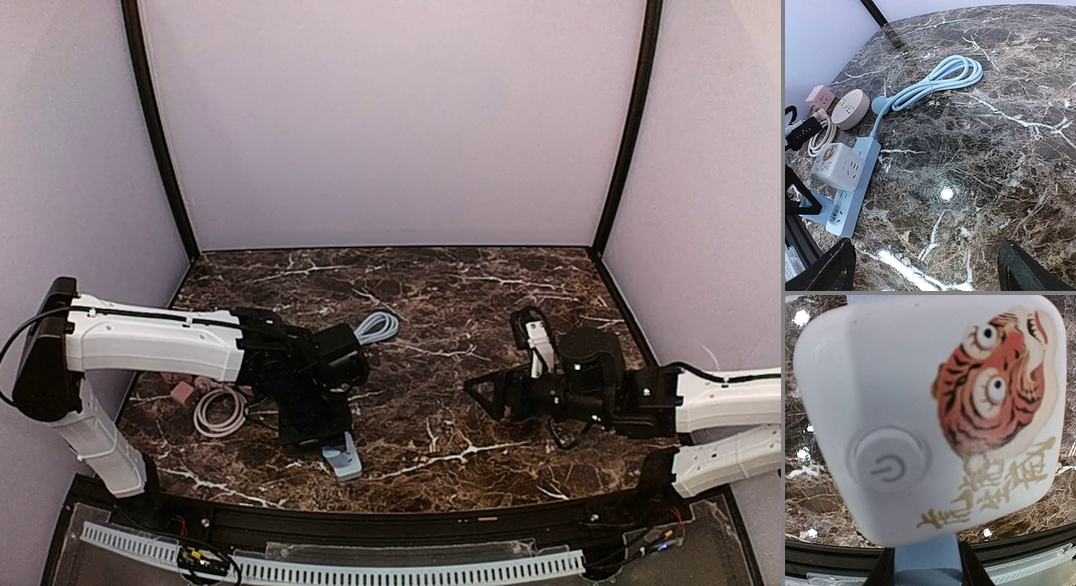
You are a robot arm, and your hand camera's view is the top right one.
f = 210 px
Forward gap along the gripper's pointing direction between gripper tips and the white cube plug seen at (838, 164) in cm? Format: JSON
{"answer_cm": 17.0}

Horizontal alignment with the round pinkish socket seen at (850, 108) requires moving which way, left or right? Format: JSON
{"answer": "left"}

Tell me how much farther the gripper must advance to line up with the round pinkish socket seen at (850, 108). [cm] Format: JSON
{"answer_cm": 36.2}

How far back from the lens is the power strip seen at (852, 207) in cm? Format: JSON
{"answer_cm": 29.6}

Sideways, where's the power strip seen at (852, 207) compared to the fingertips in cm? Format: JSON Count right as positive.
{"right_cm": -11.5}

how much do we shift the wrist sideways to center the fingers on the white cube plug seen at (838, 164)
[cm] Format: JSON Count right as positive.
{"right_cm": -12.3}

